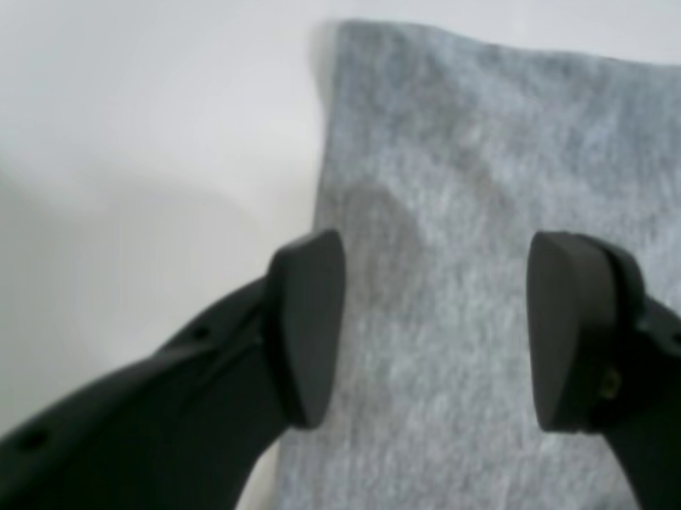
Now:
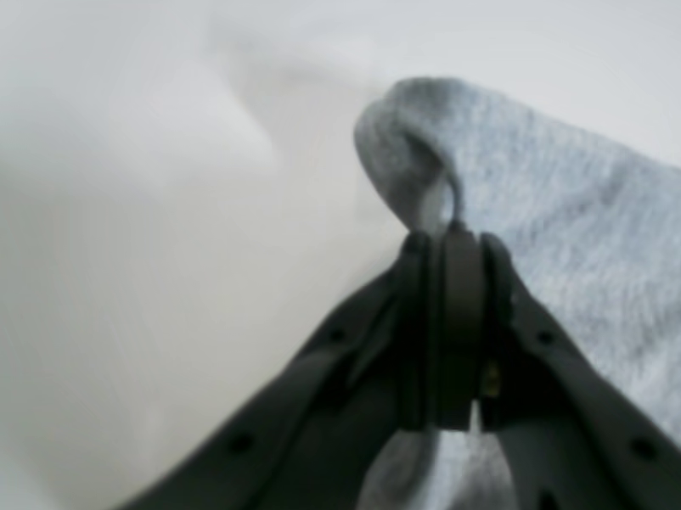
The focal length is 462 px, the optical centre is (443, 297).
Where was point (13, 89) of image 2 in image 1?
[106, 46]
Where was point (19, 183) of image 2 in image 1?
[117, 121]
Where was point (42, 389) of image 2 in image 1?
[146, 285]
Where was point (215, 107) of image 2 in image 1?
[268, 43]
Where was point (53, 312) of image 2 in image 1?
[151, 222]
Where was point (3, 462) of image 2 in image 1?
[120, 345]
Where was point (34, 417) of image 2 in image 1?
[141, 308]
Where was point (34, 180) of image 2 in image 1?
[128, 117]
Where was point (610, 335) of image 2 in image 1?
[631, 211]
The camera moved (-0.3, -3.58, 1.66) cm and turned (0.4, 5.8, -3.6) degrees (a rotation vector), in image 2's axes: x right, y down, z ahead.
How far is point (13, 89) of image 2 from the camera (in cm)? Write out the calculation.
Same point in image 1: (106, 46)
Lens distortion: too large to triangulate
Estimated depth ≈ 13.8 cm
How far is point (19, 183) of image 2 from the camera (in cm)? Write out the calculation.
Same point in image 1: (117, 121)
Lens distortion: small
Without the rotation = (117, 121) rotated by (-0.4, -5.8, 3.6) degrees = (55, 87)
Parallax in y = 87 - 183 = -96 px
Pixels from centre = 87 - 297 = -210 px
Depth = (focal length · move down - pixels from centre · move ahead) / parallax = (462 · (-3.58) - (-210) · 1.66) / (-96) = (-1653.96 - (-348.6)) / (-96) = -1305.36 / (-96) = 13.6 cm
